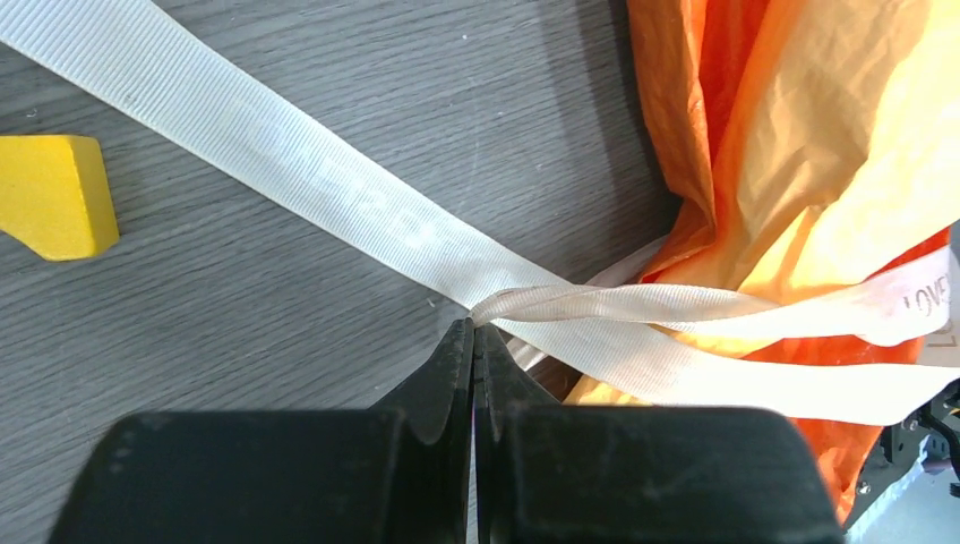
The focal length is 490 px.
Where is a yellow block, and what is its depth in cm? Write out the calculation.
Position in the image: (58, 218)
Edges: (59, 135), (59, 260)
Size in the image = 260 - 135 = 125 px
Actual size ≈ 2.5 cm
Depth = focal length × actual size / size in the image = 490 × 2.5 / 125 = 9.8 cm
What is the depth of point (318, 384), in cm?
15.3
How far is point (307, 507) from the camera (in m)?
0.030
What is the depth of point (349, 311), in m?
0.153
